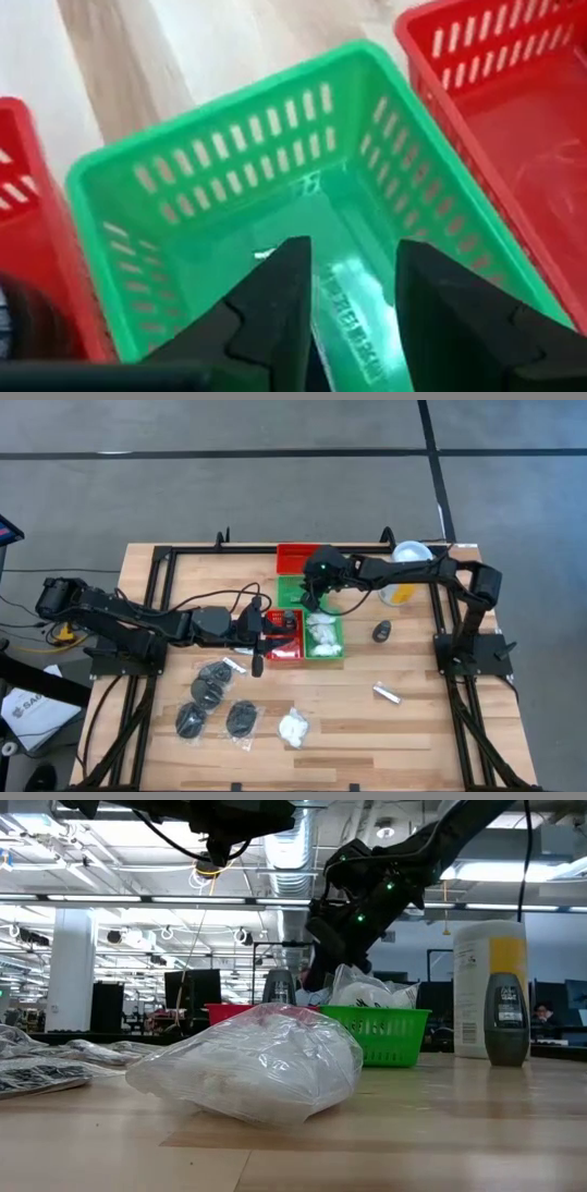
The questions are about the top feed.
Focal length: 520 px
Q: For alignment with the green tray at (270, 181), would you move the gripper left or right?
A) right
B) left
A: B
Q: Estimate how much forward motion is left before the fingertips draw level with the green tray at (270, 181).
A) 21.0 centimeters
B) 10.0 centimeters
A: B
